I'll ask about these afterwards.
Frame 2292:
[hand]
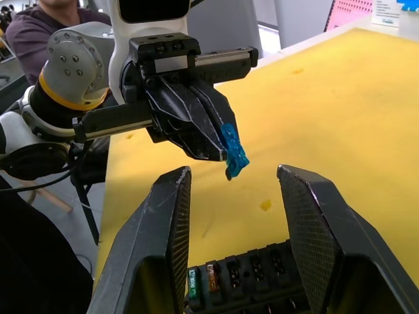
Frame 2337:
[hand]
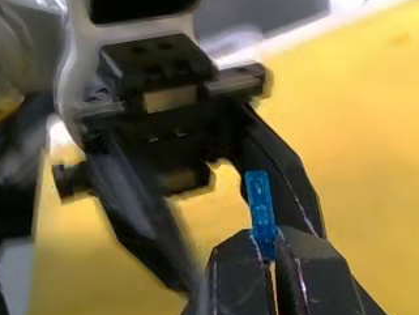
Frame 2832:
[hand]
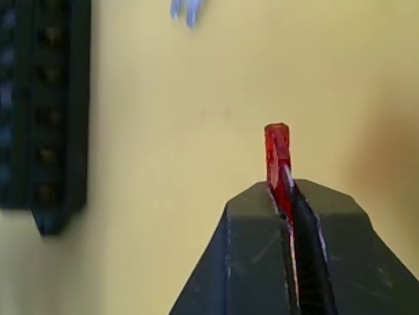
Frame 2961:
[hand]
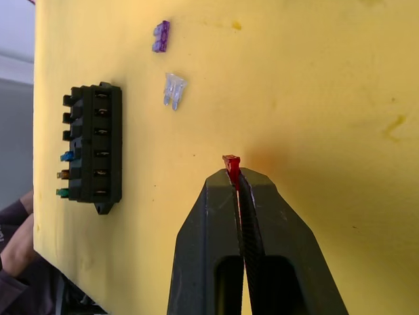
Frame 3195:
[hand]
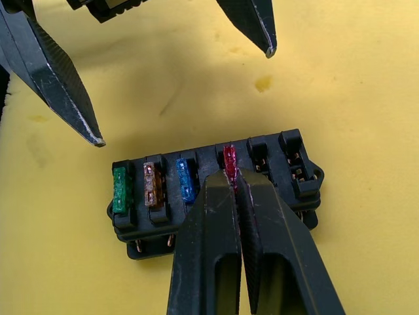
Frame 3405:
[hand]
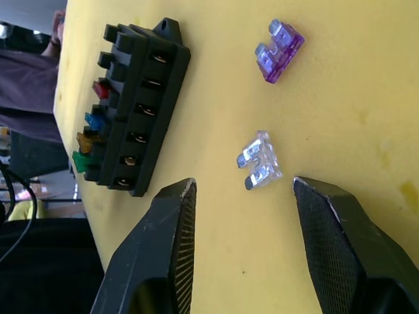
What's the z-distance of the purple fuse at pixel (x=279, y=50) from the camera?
I'd say 105 mm.

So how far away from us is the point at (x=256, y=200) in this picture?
Depth: 115 mm.

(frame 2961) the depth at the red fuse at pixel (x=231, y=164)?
The red fuse at pixel (x=231, y=164) sits about 98 mm away.

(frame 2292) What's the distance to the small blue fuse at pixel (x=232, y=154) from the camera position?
It's about 92 mm away.

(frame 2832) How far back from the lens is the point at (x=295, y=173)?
Looks like 123 mm.

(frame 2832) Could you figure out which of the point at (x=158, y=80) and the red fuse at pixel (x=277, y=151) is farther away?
Looks like the point at (x=158, y=80).

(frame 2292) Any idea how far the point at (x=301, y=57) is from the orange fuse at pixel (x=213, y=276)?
My estimate is 459 mm.

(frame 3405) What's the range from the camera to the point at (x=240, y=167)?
Close to 123 mm.

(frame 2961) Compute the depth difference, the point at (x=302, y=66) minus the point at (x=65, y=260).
Approximately -254 mm.

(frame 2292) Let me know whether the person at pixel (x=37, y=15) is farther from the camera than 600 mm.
yes

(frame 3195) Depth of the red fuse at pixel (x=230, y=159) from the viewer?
It's about 114 mm away.

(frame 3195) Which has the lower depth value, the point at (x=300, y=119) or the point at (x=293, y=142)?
Should be the point at (x=293, y=142).

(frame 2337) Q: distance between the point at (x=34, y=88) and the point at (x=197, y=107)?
~127 mm

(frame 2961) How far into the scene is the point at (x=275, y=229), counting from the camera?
Roughly 66 mm.

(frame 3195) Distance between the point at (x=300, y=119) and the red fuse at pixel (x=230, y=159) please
I'd say 66 mm.

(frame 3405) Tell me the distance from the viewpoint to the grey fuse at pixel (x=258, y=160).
About 113 mm from the camera.

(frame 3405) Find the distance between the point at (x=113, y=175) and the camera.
184 mm or so.

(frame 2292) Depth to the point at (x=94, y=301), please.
It's roughly 55 mm from the lens.

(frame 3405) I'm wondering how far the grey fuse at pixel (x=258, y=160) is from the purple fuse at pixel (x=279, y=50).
Roughly 40 mm in a straight line.

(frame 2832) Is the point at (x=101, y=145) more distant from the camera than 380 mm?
no

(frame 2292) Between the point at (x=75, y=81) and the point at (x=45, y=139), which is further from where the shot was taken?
That's the point at (x=45, y=139).

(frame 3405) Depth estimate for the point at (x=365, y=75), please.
83 mm or so.

